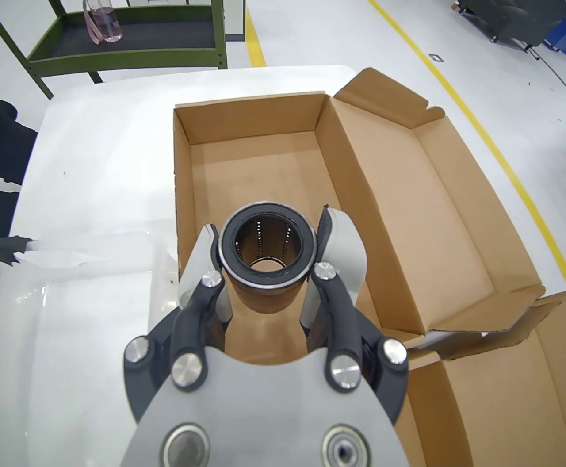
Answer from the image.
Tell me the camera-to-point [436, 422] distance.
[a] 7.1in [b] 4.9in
[a]
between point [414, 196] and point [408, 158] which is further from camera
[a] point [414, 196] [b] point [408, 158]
[b]
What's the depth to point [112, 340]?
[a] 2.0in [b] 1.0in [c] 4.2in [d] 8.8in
[d]
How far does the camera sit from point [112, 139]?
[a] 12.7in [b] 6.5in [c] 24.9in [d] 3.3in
[a]
